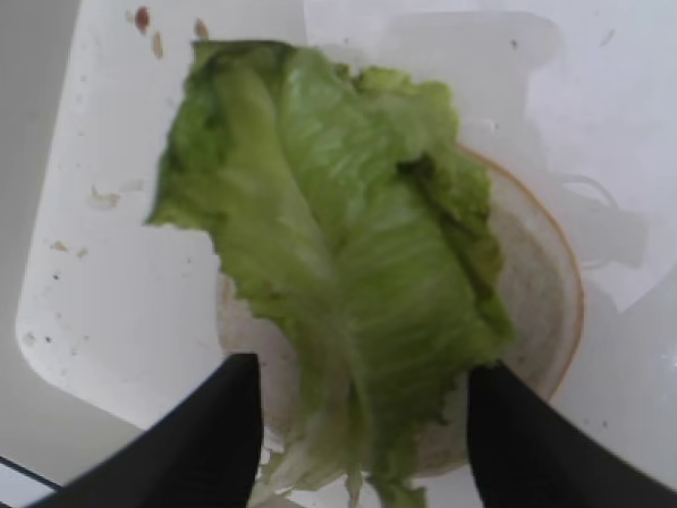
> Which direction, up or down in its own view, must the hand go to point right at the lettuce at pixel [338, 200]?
Up
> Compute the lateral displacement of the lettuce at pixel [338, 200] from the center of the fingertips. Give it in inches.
Left 0.2 inches
